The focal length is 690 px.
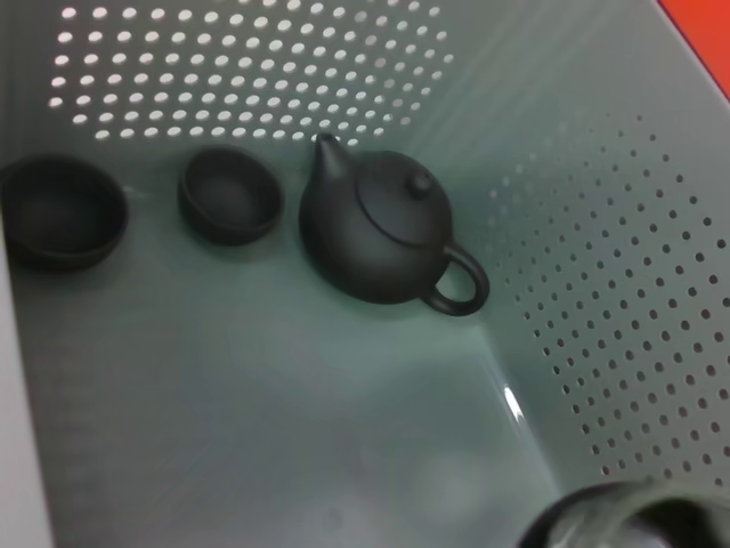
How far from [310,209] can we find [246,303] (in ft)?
0.175

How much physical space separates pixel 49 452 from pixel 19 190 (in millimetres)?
101

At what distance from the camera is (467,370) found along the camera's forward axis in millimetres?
356

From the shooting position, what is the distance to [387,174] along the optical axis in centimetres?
32.3

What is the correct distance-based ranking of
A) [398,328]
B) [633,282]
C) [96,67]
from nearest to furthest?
[96,67], [633,282], [398,328]

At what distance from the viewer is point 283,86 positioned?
304mm

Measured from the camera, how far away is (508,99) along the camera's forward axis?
33.1cm

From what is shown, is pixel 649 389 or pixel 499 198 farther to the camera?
pixel 499 198

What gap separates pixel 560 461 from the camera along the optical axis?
13.54 inches

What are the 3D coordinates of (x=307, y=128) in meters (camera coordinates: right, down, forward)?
(-0.031, -0.072, 0.334)

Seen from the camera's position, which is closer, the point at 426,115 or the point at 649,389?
the point at 649,389

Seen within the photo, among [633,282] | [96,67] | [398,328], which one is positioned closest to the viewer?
[96,67]

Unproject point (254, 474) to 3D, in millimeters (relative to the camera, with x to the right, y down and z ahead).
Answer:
(-47, 79, 279)

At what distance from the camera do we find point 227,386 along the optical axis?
292 mm

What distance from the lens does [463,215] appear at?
380 millimetres

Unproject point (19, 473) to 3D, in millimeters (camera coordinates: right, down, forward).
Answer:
(-52, 29, 103)

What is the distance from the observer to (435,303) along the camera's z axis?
1.177ft

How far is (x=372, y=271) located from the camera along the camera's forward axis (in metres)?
0.320

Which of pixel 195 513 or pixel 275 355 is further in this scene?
pixel 275 355

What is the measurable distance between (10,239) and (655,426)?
0.271 m

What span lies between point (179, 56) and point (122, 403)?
136mm

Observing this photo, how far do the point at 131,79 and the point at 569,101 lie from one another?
0.613 ft

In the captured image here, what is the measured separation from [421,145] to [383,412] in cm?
14.2
